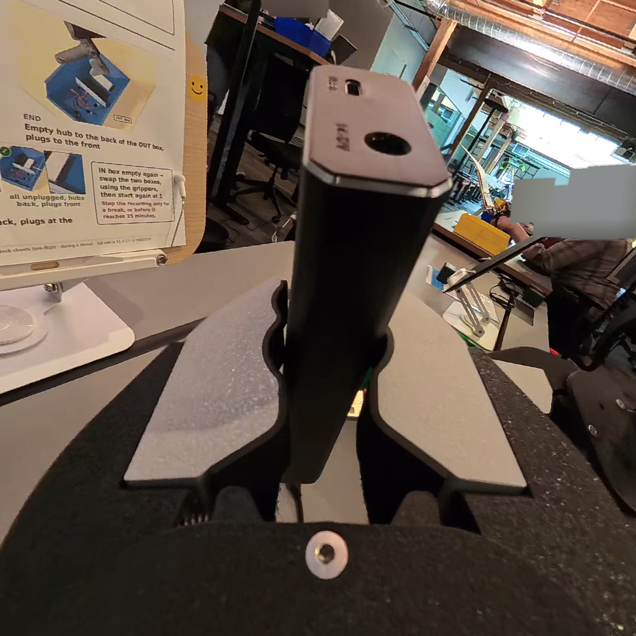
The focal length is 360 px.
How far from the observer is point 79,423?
0.355m

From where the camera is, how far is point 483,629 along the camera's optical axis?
0.144 feet

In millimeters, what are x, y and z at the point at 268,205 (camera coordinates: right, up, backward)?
(-436, 1023, -3203)

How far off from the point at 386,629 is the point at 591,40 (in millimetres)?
6536

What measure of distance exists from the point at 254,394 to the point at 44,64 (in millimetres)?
326

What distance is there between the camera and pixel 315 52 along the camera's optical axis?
209.3cm

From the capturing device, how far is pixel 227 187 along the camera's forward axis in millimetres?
2666

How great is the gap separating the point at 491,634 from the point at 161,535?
45 mm

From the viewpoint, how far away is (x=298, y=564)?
50 millimetres

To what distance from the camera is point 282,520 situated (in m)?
0.362

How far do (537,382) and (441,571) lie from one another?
0.167 m

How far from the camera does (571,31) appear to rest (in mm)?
4449

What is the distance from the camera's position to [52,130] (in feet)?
0.910

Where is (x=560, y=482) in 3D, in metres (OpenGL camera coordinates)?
(0.043, -0.029, -0.062)

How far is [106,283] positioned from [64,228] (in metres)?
0.238

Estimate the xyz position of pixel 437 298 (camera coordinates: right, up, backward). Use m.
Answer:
(0.395, 0.069, -1.159)

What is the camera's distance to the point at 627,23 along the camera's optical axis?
13.970ft
